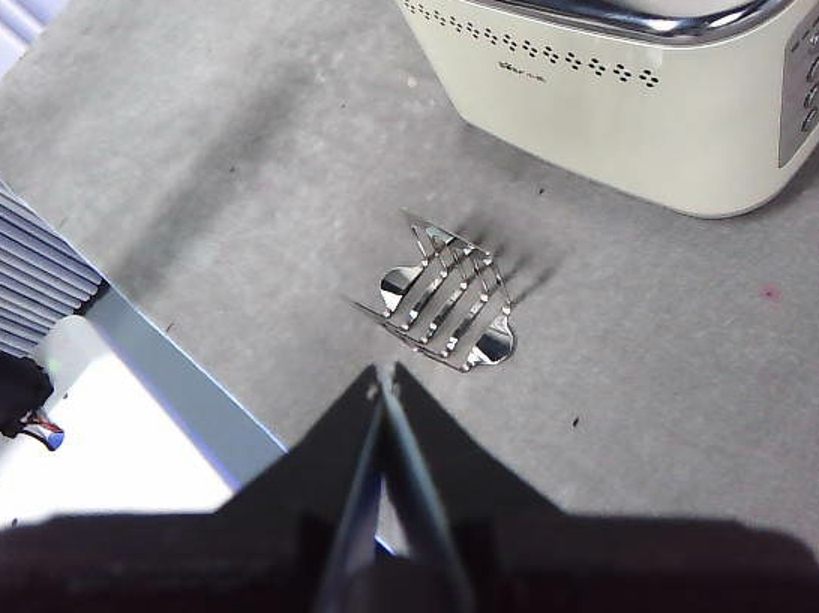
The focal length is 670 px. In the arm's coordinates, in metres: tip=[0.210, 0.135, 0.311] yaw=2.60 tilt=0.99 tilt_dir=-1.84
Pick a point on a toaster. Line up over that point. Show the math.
Toaster: at (681, 74)
Spot straight below the gripper: (590, 594)
Error right in the image ~ 0.087 m
Error up in the image ~ 0.190 m
Image right, in the arm's axes = (cos(yaw), sin(yaw)) = (cos(2.60), sin(2.60)) = (-0.857, 0.516)
Image up, in the arm's axes = (-sin(yaw), cos(yaw)) = (-0.516, -0.857)
Move = error right * image right + error up * image up = 0.087 * (-0.857, 0.516) + 0.190 * (-0.516, -0.857) = (-0.173, -0.118) m
Target = tip + move = (0.210, 0.135) + (-0.173, -0.118) = (0.037, 0.017) m
Distance to move = sqrt((-0.173)**2 + (-0.118)**2) = 0.209 m
Lined up already (within 0.02 m)? 0.209 >= 0.02, so no
